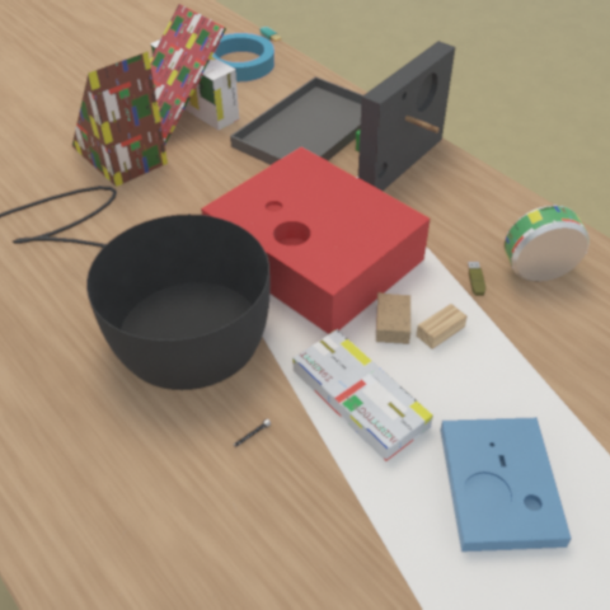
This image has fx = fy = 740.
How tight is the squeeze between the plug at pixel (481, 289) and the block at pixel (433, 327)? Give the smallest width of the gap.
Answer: 4.1 centimeters
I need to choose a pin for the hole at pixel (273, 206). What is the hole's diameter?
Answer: 2.0 centimeters
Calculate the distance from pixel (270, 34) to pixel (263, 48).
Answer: 6.4 centimeters
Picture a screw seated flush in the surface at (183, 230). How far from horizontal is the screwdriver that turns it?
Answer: 2 degrees
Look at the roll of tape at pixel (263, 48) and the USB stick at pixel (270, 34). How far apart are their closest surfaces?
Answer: 3.1 centimeters
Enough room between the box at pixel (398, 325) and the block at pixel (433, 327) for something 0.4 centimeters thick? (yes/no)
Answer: yes
